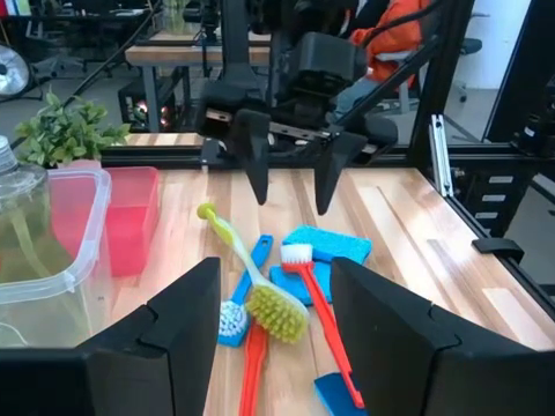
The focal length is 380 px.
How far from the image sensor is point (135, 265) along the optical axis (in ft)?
1.421

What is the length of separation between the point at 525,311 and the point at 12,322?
19.21 inches

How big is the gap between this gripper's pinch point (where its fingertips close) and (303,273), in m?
0.302

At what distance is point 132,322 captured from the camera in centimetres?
6.6

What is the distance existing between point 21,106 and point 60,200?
3594mm

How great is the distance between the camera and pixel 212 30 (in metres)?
1.696

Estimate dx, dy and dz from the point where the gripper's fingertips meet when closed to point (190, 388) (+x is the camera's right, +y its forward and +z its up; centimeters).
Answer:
(-1.7, -4.0, -1.5)

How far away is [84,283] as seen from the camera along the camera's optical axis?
0.256 m

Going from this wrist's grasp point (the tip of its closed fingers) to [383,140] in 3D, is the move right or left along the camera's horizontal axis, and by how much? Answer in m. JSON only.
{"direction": "right", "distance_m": 0.104}

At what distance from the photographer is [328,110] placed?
36.7cm

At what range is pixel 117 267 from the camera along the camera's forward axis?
427 millimetres

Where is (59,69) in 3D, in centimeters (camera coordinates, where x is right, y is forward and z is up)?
(-205.8, 335.3, 130.8)

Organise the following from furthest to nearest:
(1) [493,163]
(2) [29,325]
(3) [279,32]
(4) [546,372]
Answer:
1. (1) [493,163]
2. (3) [279,32]
3. (2) [29,325]
4. (4) [546,372]

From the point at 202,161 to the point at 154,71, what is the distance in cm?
122.3

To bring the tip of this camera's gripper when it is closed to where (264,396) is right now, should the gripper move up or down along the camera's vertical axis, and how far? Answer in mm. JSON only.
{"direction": "down", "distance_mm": 144}

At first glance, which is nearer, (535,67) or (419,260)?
(419,260)

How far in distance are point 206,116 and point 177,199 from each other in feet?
0.837

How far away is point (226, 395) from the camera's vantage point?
319 mm

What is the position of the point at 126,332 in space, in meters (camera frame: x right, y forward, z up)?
(-0.026, 0.062, -0.021)

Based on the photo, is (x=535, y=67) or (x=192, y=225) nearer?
(x=192, y=225)

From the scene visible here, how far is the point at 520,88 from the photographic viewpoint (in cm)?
245.2

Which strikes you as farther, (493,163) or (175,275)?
(493,163)

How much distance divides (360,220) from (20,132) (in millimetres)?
514

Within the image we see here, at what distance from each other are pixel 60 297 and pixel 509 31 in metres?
3.808

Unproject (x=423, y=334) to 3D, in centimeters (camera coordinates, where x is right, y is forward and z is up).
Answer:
(2.4, 6.4, -2.1)

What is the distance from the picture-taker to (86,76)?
3.412 m

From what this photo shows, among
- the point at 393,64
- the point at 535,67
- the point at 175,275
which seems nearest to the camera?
the point at 175,275
